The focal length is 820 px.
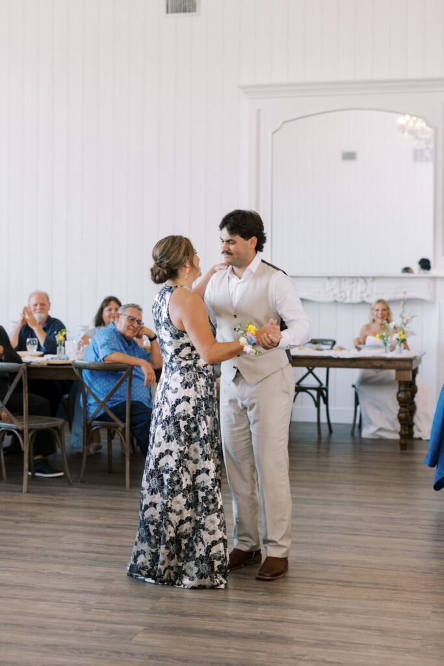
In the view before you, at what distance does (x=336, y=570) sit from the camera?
3844 mm

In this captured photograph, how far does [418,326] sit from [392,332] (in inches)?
31.0

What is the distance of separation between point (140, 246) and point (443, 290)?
313 cm

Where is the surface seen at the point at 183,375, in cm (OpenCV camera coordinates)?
(-17, 19, 365)

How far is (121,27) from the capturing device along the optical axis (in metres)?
8.57

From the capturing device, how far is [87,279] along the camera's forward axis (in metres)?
8.78

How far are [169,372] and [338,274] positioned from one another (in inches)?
189

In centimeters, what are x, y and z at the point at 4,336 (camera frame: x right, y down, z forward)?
(-157, 3, 591)

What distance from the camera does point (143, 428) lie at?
19.0 ft

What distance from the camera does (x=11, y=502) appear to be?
16.9 ft

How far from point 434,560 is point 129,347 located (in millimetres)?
2899

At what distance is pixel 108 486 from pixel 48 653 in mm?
2682

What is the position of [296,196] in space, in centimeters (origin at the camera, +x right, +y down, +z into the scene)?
(76, -139, 834)

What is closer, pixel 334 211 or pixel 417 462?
pixel 417 462

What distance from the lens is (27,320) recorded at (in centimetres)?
730

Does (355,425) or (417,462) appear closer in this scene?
(417,462)

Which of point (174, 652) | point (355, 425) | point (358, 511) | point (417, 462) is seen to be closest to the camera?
point (174, 652)

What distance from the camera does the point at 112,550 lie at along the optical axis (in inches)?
163

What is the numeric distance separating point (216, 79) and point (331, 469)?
436 centimetres

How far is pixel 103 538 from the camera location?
4348 millimetres

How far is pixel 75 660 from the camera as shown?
287cm

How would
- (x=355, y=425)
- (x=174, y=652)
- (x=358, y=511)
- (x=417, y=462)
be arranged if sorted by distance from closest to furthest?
(x=174, y=652) < (x=358, y=511) < (x=417, y=462) < (x=355, y=425)
